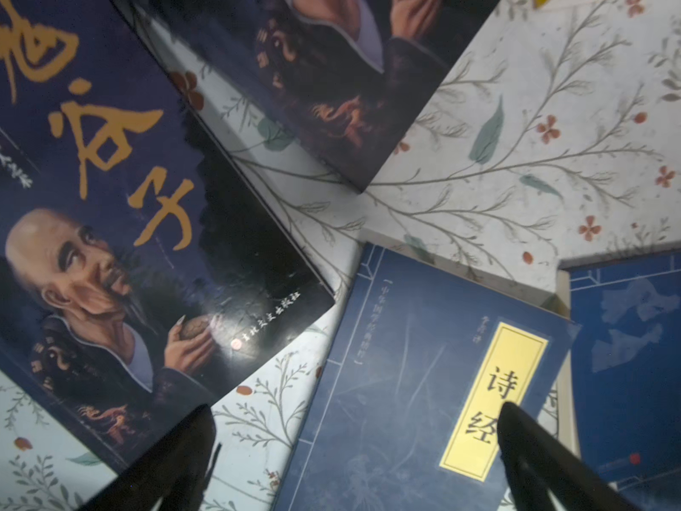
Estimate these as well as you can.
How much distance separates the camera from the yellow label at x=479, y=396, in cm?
16.7 cm

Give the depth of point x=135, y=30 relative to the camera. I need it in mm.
142 mm

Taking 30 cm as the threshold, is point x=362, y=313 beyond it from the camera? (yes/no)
no

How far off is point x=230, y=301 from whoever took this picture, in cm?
14.8 cm

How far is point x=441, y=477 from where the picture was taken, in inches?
6.9 in

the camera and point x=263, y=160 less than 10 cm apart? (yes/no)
no

